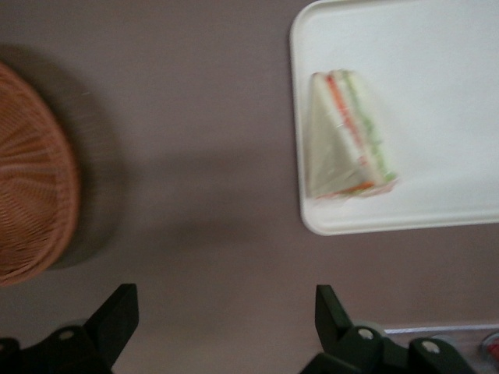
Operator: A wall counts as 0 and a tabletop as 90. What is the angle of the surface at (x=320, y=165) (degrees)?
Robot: Roughly 57 deg.
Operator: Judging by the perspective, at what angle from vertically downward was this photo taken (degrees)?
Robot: Roughly 16 deg.
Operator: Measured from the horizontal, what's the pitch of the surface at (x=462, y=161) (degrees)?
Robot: Roughly 0 deg.
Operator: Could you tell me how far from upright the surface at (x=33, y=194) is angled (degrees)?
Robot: Roughly 86 deg.
